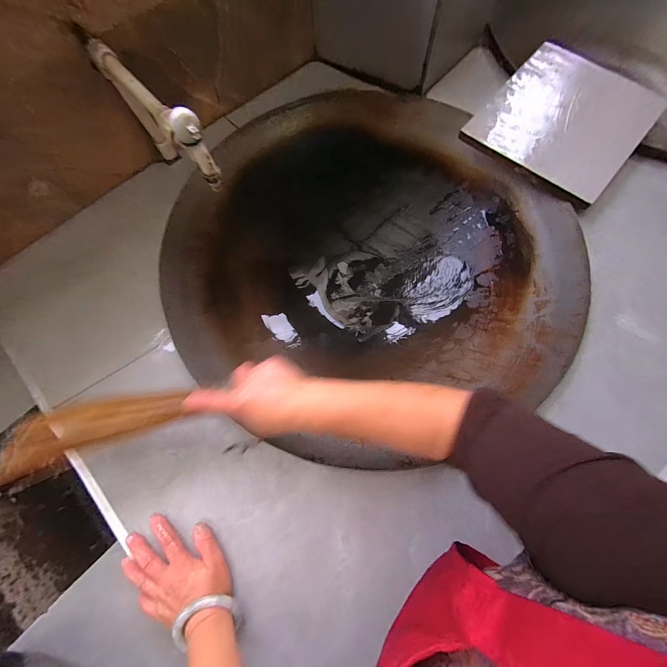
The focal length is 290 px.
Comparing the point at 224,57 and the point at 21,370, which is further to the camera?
the point at 224,57

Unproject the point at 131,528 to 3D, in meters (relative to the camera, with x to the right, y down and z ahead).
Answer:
(-0.285, 0.276, 0.407)

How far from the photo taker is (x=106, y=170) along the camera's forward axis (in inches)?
22.42

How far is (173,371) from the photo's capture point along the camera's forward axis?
46.0cm

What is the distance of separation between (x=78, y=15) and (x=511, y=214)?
80.4 centimetres

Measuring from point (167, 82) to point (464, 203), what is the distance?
65.3 cm

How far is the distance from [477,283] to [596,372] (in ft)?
0.912

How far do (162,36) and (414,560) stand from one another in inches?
35.34

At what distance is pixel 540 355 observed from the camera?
49.2 centimetres

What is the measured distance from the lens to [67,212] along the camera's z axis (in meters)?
0.561

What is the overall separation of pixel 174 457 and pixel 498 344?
0.600 m

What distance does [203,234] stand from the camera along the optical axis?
1.869ft

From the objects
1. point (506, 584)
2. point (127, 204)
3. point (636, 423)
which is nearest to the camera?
point (506, 584)

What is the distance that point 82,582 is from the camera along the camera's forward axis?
0.449 metres

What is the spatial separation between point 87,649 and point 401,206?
1.001 meters

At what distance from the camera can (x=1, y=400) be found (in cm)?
57.7

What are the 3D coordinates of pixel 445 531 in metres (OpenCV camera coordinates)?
(0.151, 0.266, 0.387)

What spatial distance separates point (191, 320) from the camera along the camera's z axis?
51.5 centimetres

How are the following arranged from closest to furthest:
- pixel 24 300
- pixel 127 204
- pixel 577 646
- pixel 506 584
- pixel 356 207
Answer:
pixel 577 646, pixel 506 584, pixel 24 300, pixel 127 204, pixel 356 207

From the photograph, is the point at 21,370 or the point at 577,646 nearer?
the point at 577,646

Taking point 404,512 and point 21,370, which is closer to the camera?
point 404,512

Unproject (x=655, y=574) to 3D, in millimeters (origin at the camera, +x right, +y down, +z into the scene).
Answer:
(185, 139, 165)

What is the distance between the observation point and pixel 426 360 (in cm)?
62.5
